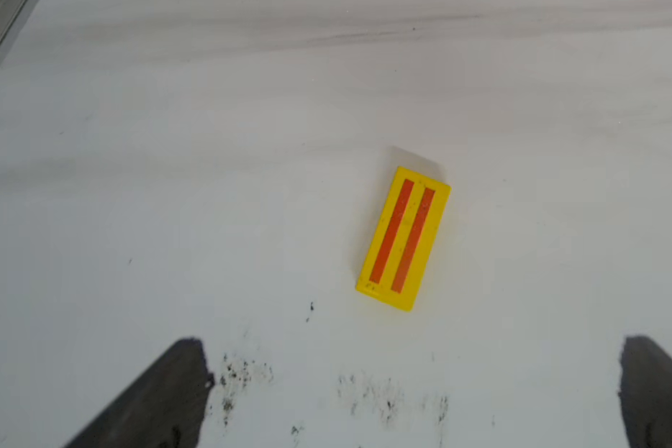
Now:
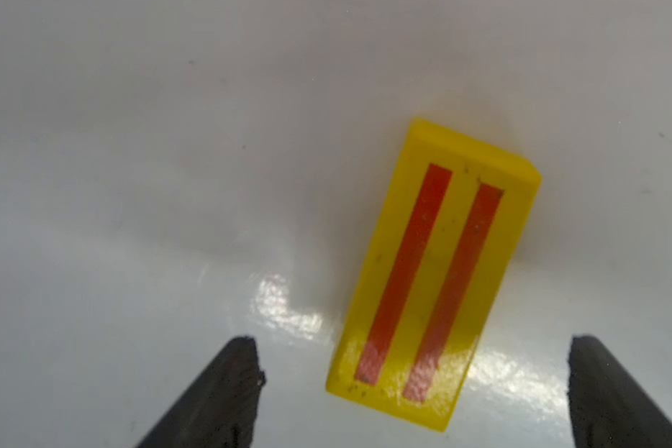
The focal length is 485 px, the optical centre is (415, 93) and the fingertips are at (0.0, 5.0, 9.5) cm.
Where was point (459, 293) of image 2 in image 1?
[416, 238]
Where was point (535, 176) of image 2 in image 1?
[449, 186]
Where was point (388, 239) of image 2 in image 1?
[386, 211]
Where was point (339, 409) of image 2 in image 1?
[361, 303]
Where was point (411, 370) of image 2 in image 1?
[395, 275]
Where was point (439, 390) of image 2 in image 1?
[408, 285]
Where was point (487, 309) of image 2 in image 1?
[430, 246]
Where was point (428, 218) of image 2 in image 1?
[403, 203]
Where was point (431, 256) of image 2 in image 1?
[404, 220]
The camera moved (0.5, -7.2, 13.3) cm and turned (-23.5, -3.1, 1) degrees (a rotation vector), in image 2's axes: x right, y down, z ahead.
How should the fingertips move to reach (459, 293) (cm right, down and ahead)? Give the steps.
Same point in image 1: (416, 238)
Lens distortion: small
Corrected for the turn = (416, 238) rotated by (23.5, 3.1, -1) degrees = (443, 34)
Shift in y = 34 - 293 = -259 px
Pixels from centre = 34 - 93 = -59 px
Depth = (focal length × move down - pixels from centre × move ahead) / shift = (485 × (-7.2) - (-59) × 13.3) / (-259) = (-3492 - (-784.7)) / (-259) = -2707.3 / (-259) = 10.5 cm
Right of the camera ≈ 0.9 cm
Down from the camera ≈ 4.0 cm
From the fingertips = (right, down, depth) - fingertips = (0.9, 4.0, 10.5) - (0.0, 5.0, 9.5) = (0.9, -1.0, 1.0) cm
Between the fingers? maybe
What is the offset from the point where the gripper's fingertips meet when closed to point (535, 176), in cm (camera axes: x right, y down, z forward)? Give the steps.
Same point in image 1: (449, 186)
Lens distortion: small
Corrected for the turn = (449, 186) rotated by (23.5, 3.1, -1) degrees = (476, -17)
Shift in y = -17 - 176 = -193 px
Pixels from centre = -17 - 93 = -110 px
Depth = (focal length × move down - pixels from centre × move ahead) / shift = (485 × (-7.2) - (-110) × 13.3) / (-193) = (-3492 - (-1463)) / (-193) = -2029 / (-193) = 10.5 cm
Right of the camera = (x - centre x) × depth / focal length = (535 - 415) × 10.5 / 485 = 2.6 cm
Down from the camera = (y - centre y) × depth / focal length = (176 - 93) × 10.5 / 485 = 1.8 cm
From the fingertips = (right, down, depth) - fingertips = (2.6, 1.8, 10.5) - (0.0, 5.0, 9.5) = (2.6, -3.2, 1.0) cm
Between the fingers? no
